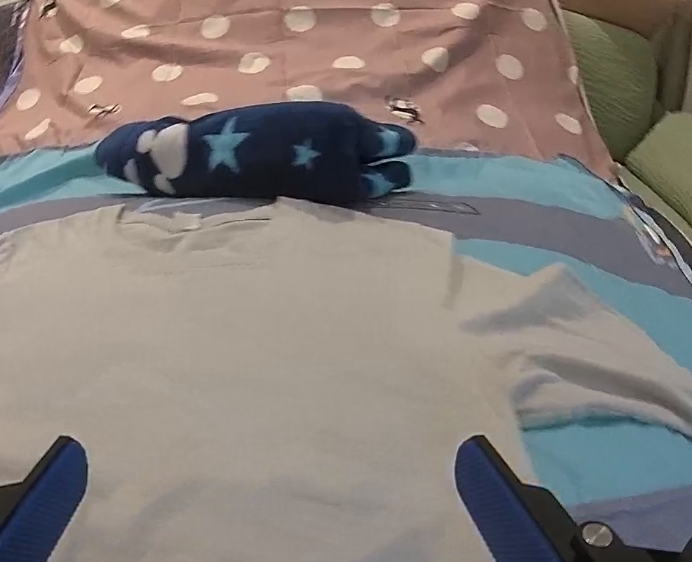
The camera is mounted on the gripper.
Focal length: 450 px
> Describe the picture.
A pale long-sleeved top is spread out on a striped bed, with a rolled-up dark blue item with stars and a pink dotted fabric behind it, and two blue gripper fingers in the foreground.
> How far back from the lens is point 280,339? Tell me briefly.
Its depth is about 10.5 inches.
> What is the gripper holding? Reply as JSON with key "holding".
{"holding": null}
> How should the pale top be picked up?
Pinch the fabric gently and lift slowly.
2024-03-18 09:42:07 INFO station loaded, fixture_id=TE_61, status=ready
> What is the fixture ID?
TE_61
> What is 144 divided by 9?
16
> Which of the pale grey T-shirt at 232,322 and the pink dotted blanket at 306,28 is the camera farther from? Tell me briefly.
That's the pink dotted blanket.
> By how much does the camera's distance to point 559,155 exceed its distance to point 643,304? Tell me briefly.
It's 14.8 inches farther away.
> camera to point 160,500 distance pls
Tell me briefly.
Its depth is about 6.8 inches.
